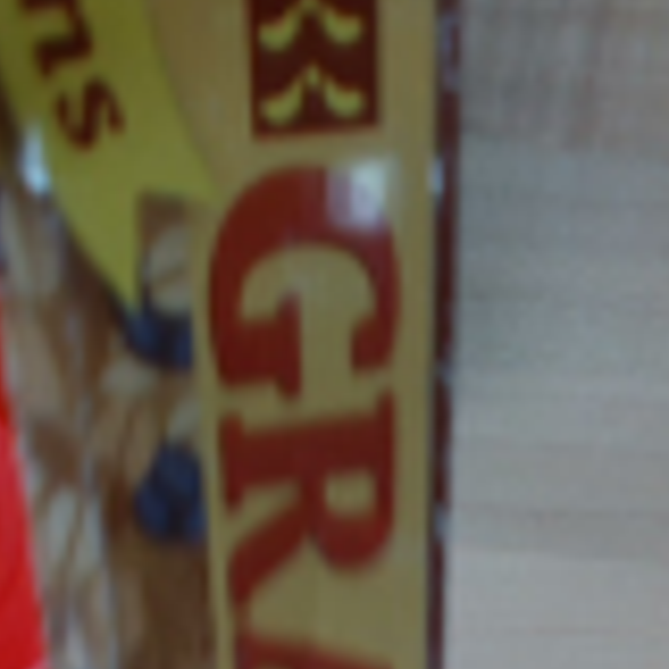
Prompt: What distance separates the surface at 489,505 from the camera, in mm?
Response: Roughly 215 millimetres

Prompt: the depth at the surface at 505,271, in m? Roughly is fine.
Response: Roughly 0.20 metres

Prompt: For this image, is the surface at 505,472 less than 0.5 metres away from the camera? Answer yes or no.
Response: Yes

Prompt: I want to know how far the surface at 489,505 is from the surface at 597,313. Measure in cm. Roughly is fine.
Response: Roughly 4 centimetres

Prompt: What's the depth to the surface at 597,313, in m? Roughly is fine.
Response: Roughly 0.20 metres

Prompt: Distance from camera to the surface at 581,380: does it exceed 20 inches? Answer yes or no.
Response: No

